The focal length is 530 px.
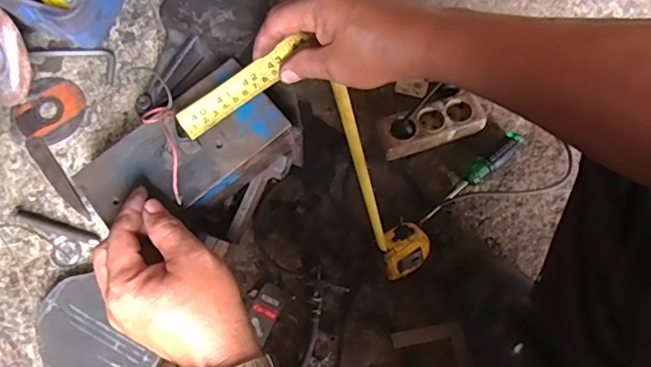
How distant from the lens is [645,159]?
30.3 cm

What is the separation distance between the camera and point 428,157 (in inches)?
31.66

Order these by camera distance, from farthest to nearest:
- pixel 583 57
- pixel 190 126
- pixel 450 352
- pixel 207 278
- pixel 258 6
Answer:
1. pixel 450 352
2. pixel 258 6
3. pixel 190 126
4. pixel 207 278
5. pixel 583 57

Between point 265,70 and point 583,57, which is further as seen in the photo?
point 265,70

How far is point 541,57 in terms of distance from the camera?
32.5cm

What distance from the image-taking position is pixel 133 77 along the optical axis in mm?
500

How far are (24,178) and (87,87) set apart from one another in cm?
9.9

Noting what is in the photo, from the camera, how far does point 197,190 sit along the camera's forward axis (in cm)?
41.8

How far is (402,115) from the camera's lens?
0.772 m

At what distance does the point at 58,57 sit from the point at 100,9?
7.2 cm

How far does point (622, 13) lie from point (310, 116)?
554 mm

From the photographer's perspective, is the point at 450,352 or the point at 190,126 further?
the point at 450,352

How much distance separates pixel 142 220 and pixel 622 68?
325 millimetres

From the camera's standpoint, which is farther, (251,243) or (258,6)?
(251,243)

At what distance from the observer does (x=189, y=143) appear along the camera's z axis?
42.4 cm

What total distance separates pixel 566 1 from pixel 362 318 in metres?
0.613

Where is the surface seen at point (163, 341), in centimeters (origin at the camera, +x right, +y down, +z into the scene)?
(-10.5, 10.2, 34.5)

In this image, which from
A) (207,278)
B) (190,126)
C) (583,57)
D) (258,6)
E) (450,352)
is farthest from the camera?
(450,352)

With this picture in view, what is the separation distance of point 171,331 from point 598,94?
29.8cm

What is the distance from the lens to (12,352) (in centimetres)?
42.8

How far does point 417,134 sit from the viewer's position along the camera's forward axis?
2.514ft

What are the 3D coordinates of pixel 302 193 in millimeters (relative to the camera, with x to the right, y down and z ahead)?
(-34, 15, 778)

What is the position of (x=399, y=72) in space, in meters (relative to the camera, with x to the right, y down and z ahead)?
(0.053, -0.079, 0.378)
